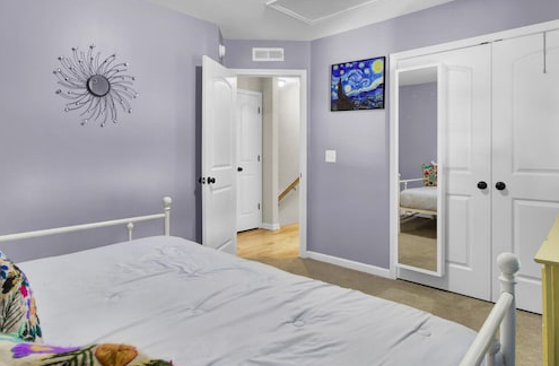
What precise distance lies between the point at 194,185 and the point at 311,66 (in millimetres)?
1813

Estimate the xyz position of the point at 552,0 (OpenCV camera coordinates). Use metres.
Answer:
(1.90, -1.27, 2.34)

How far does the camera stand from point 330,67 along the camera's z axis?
3.64m

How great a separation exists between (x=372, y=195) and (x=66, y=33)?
2.84m

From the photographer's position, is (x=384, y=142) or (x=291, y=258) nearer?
(x=384, y=142)

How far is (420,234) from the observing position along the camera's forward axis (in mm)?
3104

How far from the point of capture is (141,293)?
1.41 m

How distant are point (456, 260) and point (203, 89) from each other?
2585 millimetres

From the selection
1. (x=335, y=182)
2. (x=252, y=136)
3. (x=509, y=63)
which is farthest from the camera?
(x=252, y=136)

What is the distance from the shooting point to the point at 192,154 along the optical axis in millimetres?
3274

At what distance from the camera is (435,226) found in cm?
299

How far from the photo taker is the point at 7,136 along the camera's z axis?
220 cm

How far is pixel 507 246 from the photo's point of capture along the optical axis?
2.64 metres

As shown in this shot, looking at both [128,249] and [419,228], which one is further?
[419,228]

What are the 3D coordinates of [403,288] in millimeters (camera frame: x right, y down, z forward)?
(1080, 910, 3066)

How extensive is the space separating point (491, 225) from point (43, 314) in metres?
2.86

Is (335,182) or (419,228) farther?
(335,182)

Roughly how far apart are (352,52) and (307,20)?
582 mm

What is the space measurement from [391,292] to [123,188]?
7.73 feet

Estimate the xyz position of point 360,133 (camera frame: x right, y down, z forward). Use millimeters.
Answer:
(815, -494, 3461)

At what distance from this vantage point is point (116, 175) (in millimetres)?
2753

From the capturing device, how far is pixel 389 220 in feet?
10.8

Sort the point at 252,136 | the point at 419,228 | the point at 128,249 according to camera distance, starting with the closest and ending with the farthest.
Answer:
1. the point at 128,249
2. the point at 419,228
3. the point at 252,136
